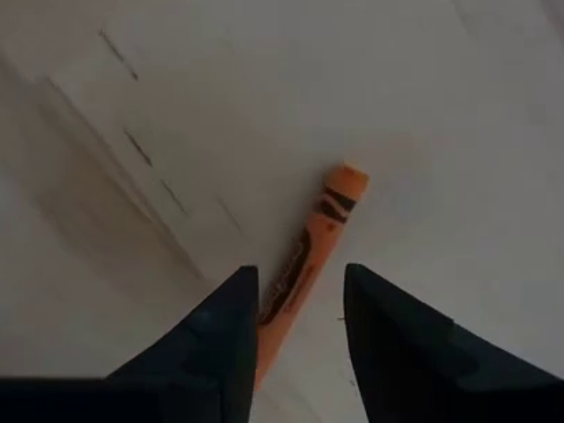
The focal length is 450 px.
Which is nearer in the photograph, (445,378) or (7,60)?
(445,378)

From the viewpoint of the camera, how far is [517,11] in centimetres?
11.2

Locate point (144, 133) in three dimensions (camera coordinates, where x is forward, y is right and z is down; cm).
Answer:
(10.8, -3.4, -1.9)

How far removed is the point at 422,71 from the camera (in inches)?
4.45

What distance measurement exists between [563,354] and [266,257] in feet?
0.32

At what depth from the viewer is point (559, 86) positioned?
119 mm

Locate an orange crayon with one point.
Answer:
(314,231)

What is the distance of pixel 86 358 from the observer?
121 mm

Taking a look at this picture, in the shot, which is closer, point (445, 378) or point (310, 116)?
point (445, 378)

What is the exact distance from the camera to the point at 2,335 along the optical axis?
117 millimetres

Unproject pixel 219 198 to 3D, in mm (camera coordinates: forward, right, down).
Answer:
(115, -16, -3)

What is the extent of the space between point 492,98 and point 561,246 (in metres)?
0.05

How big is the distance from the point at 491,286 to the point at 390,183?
0.144ft

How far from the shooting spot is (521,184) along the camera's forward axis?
0.408 ft

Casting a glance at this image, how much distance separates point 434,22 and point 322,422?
11.4 centimetres

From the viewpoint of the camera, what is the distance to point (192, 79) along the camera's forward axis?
10.6 centimetres

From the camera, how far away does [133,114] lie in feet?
0.35
